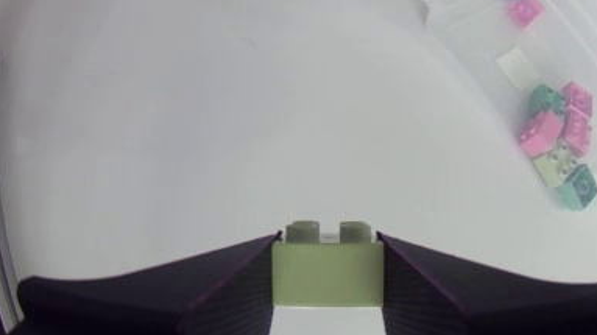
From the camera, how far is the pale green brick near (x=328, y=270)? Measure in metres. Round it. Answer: Maybe 0.10 metres.
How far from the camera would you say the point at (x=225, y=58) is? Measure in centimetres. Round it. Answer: It's about 30 centimetres away.
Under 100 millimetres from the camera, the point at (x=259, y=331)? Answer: Yep.
